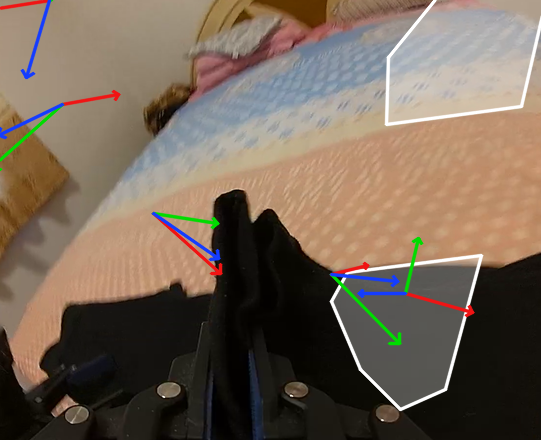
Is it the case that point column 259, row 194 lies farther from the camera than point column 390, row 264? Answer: Yep.
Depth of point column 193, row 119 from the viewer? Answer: 1.091 m.
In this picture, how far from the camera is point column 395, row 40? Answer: 0.714 m.
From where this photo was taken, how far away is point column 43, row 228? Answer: 1.390 m.
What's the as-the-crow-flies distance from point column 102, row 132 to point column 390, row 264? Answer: 2.114 m.
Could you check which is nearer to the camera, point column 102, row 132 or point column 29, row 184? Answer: Point column 29, row 184.
